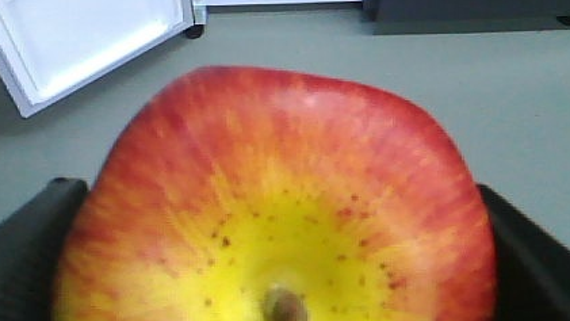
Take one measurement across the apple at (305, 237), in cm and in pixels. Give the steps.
True size ≈ 6.3 cm
Endpoints: (68, 237), (492, 237)
Size in pixels = 492 - 68 = 424 px
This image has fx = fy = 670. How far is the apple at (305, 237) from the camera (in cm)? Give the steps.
Distance = focal length · true size / size in pixels = 670 · 6.3 / 424 = 10.0 cm
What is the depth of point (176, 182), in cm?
9.7
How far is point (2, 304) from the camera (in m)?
0.084
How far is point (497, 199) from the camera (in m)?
0.111
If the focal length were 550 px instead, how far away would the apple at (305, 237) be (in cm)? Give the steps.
Distance = focal length · true size / size in pixels = 550 · 6.3 / 424 = 8.2 cm
